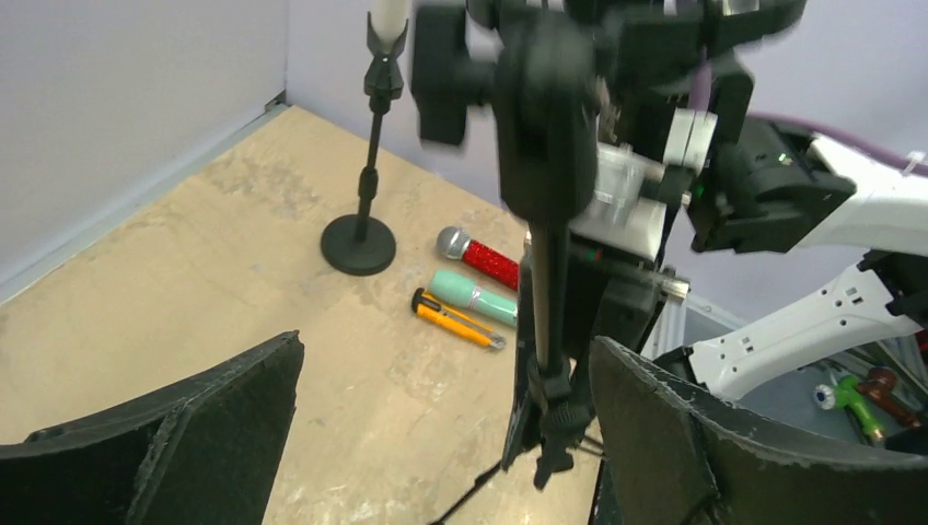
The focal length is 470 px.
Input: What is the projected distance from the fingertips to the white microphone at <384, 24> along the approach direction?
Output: 38.5 centimeters forward.
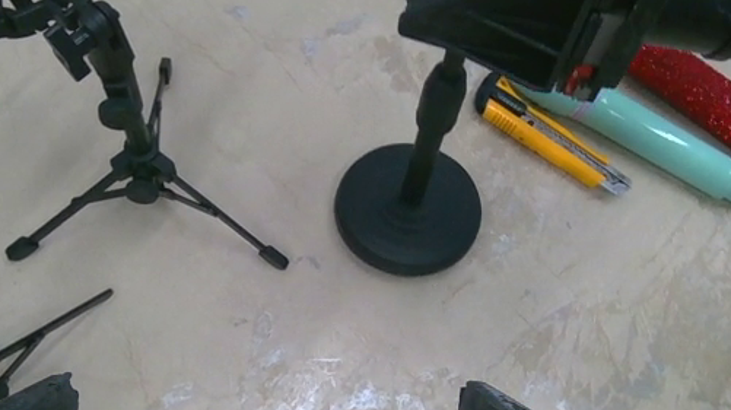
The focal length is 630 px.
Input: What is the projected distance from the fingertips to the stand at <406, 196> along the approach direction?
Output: 27.3 centimeters forward.
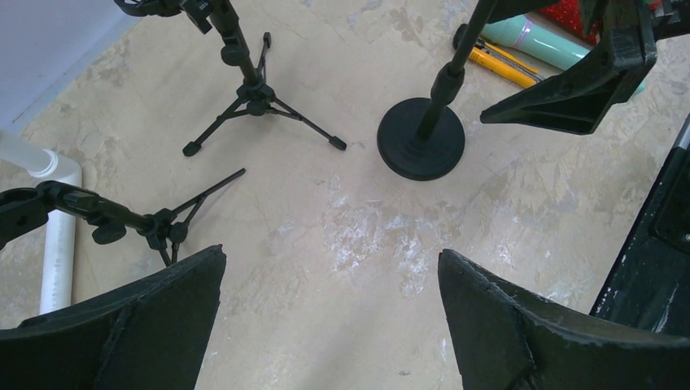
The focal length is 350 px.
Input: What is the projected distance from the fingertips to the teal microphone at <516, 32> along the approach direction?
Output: 38.0 centimeters forward.
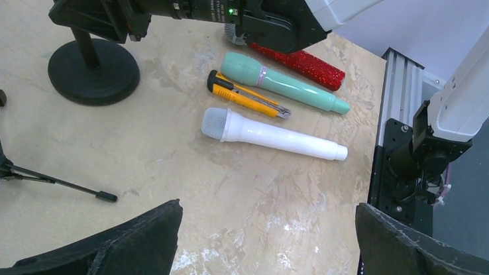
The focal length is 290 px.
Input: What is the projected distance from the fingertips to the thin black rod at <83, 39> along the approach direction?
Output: 26.3 centimeters forward.
